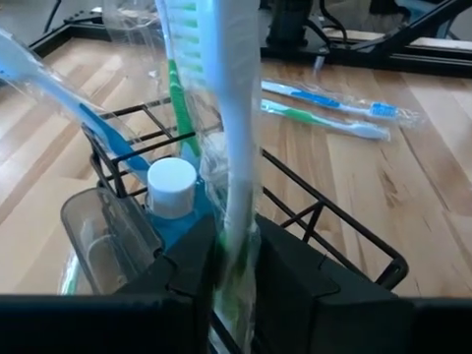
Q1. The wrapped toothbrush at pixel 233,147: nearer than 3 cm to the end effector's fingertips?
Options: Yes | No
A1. No

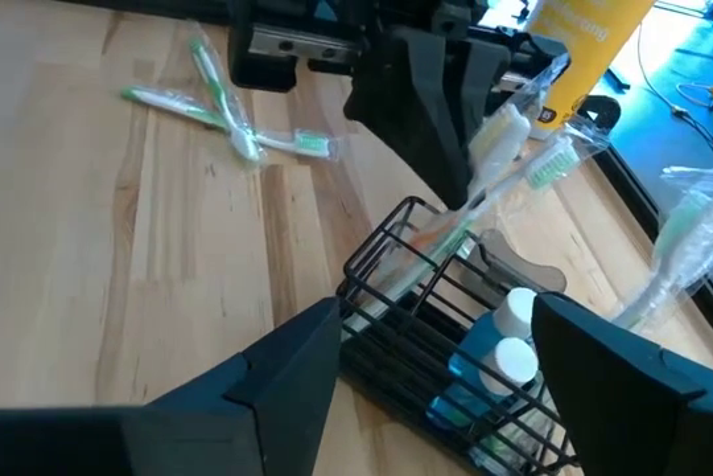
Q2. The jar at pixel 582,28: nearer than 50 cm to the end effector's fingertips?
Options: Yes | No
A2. Yes

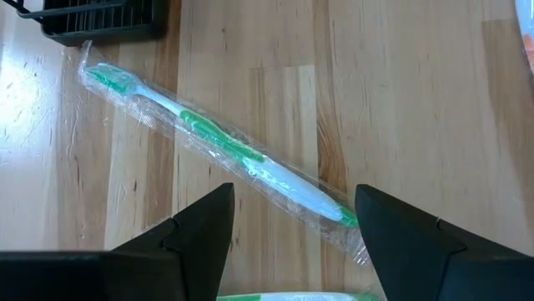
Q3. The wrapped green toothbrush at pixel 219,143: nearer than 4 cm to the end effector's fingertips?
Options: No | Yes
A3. No

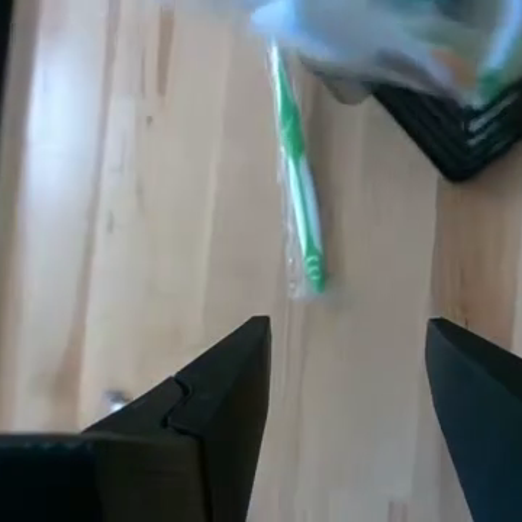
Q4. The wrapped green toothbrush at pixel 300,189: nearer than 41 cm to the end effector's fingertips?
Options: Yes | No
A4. Yes

